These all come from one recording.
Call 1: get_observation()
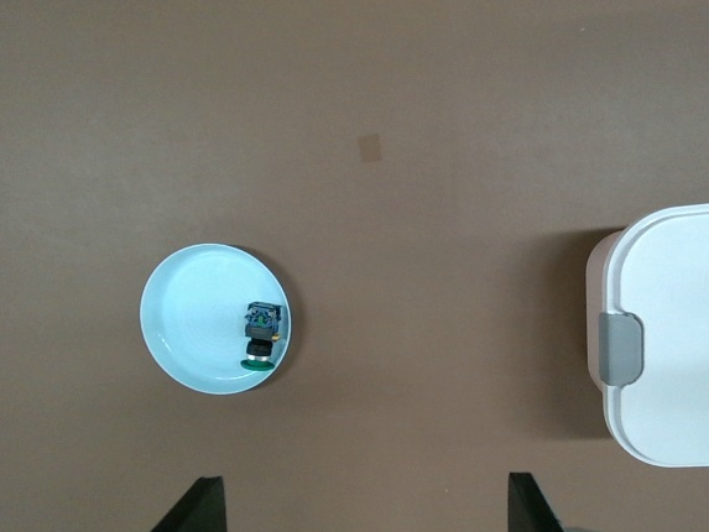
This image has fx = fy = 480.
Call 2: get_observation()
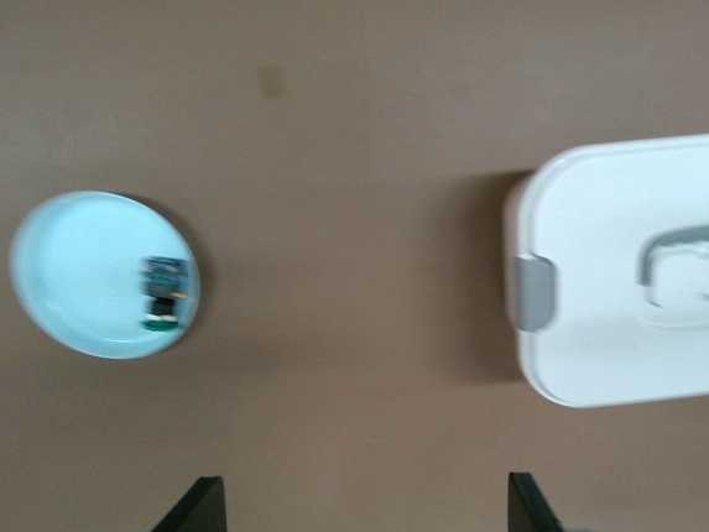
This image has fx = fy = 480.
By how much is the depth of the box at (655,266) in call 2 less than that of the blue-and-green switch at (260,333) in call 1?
14.2 centimeters
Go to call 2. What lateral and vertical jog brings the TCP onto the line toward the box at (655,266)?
23.4 centimeters right, 7.1 centimeters up
